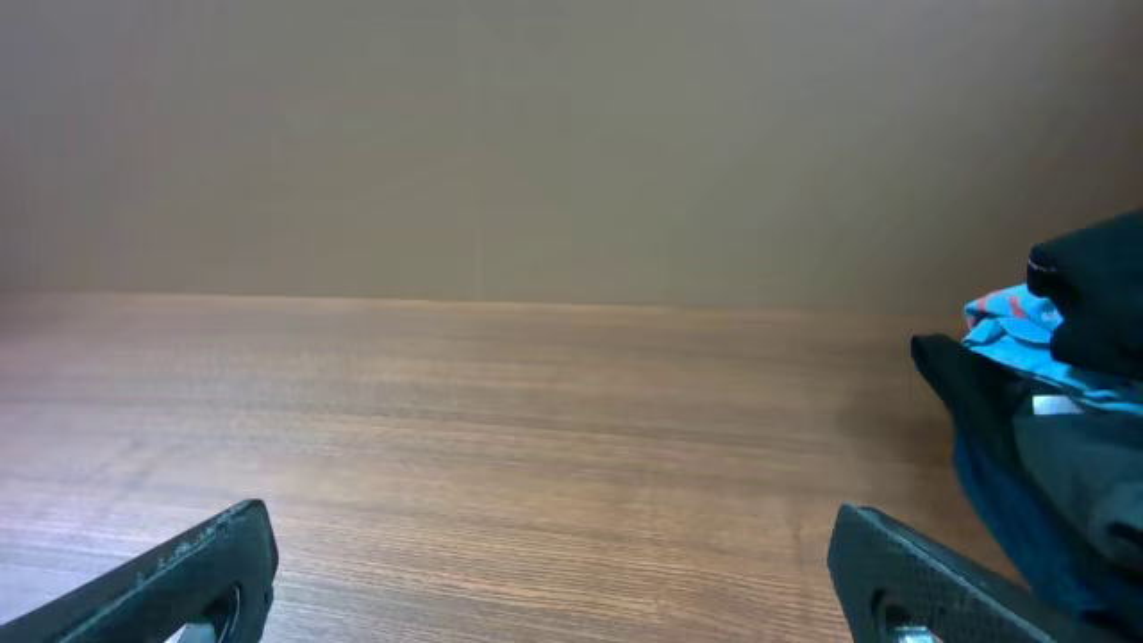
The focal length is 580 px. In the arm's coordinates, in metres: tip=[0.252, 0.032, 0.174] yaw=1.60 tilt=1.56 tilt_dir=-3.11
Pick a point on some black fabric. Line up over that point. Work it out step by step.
Black fabric: pixel (1084, 267)
Going straight down, the gripper lands: below the image
Offset right in the image ≈ 0.275 m
Offset up in the image ≈ 0.221 m
Image right, in the arm's axes = (cos(yaw), sin(yaw)) = (cos(1.60), sin(1.60)) = (-0.029, 1.000)
Image up, in the arm's axes = (-sin(yaw), cos(yaw)) = (-1.000, -0.029)
Move = offset right × image right + offset up × image up = 0.275 × (-0.029, 1.000) + 0.221 × (-1.000, -0.029) = (-0.229, 0.269) m
Goal = tip + move = (0.252, 0.032) + (-0.229, 0.269) = (0.023, 0.301) m
Distance to move = √((-0.229)² + 0.269²) = 0.353 m
Lined up before moving (within 0.02 m)? 0.353 ≥ 0.02, so no
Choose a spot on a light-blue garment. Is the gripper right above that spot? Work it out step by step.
Light-blue garment: pixel (1013, 318)
Going straight down, the gripper lands: below the image
Offset right in the image ≈ 0.275 m
Offset up in the image ≈ 0.257 m
Image right, in the arm's axes = (cos(yaw), sin(yaw)) = (cos(1.60), sin(1.60)) = (-0.029, 1.000)
Image up, in the arm's axes = (-sin(yaw), cos(yaw)) = (-1.000, -0.029)
Move = offset right × image right + offset up × image up = 0.275 × (-0.029, 1.000) + 0.257 × (-1.000, -0.029) = (-0.265, 0.268) m
Goal = tip + move = (0.252, 0.032) + (-0.265, 0.268) = (-0.013, 0.300) m
Distance to move = √((-0.265)² + 0.268²) = 0.377 m
Lined up (within 0.02 m)? 0.377 ≥ 0.02, so no
